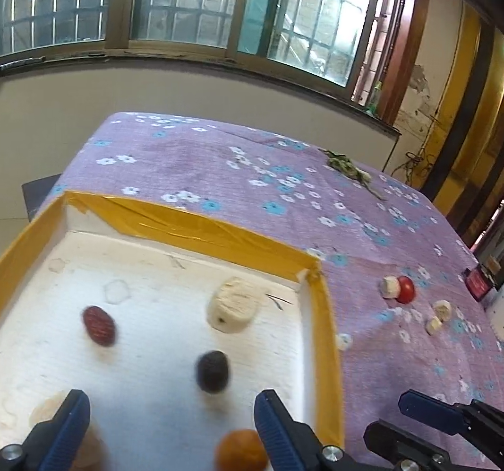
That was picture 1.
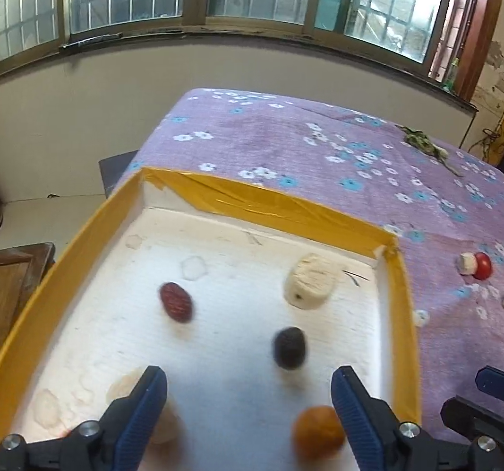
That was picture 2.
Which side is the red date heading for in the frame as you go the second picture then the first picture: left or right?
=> left
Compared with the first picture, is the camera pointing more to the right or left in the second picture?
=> left
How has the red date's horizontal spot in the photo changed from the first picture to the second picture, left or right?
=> right
